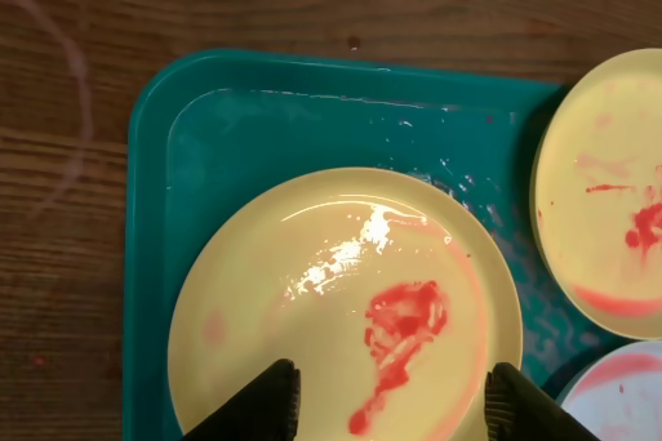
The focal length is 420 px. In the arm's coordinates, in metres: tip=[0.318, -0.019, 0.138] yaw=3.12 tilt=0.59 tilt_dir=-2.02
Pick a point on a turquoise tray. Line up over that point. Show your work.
Turquoise tray: pixel (250, 117)
Spot straight below the gripper: (322, 313)
Offset right in the image ≈ -0.041 m
Offset up in the image ≈ 0.105 m
Image right, in the arm's axes = (cos(yaw), sin(yaw)) = (cos(3.12), sin(3.12)) = (-1.000, 0.022)
Image up, in the arm's axes = (-sin(yaw), cos(yaw)) = (-0.022, -1.000)
Move = offset right × image right + offset up × image up = -0.041 × (-1.000, 0.022) + 0.105 × (-0.022, -1.000) = (0.039, -0.106) m
Goal = tip + move = (0.318, -0.019) + (0.039, -0.106) = (0.357, -0.125) m
Distance to move = √(0.039² + (-0.106)²) = 0.113 m
Lined up before the move (within 0.02 m)? 0.113 ≥ 0.02, so no
